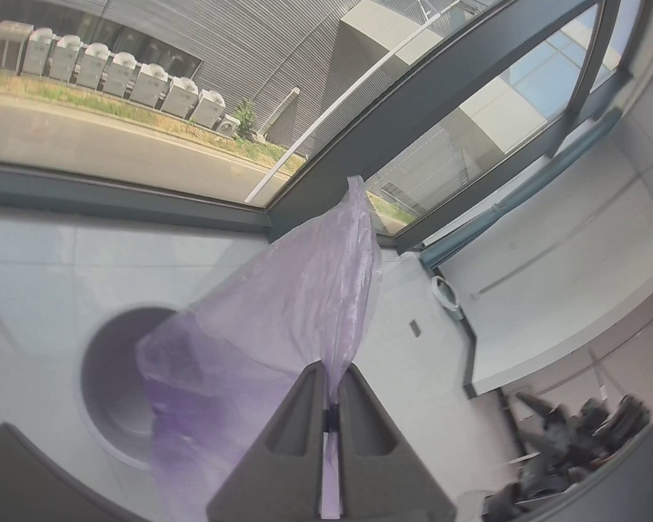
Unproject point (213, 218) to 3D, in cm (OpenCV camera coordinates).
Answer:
(-35.5, -12.9, 69.4)

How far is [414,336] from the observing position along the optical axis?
1.469 meters

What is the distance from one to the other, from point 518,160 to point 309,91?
1889 millimetres

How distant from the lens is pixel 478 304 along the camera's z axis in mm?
2590

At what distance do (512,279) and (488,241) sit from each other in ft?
1.746

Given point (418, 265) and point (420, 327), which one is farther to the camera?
point (418, 265)

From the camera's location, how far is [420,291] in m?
2.048

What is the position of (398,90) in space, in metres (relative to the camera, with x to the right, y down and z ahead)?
(0.218, -0.505, 0.585)

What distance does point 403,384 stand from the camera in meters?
1.086

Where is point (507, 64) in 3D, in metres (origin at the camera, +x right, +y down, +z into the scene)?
(0.517, -0.543, 0.428)

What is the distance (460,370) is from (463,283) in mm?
1224

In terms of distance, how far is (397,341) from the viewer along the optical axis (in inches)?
49.97

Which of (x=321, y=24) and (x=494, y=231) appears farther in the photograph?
(x=494, y=231)

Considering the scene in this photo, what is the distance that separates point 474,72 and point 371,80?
0.292 metres

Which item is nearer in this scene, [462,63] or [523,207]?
[462,63]

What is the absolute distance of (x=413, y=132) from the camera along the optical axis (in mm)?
592

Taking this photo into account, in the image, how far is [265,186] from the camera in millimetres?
806

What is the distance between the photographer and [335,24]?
1.226ft

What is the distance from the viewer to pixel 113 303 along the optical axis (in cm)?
41.1

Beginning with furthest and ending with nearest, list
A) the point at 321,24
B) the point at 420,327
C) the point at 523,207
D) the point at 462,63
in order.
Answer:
the point at 523,207
the point at 420,327
the point at 462,63
the point at 321,24

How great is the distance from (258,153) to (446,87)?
0.582 metres

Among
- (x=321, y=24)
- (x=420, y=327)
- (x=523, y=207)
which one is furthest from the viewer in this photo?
(x=523, y=207)

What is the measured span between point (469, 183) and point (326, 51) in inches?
66.30
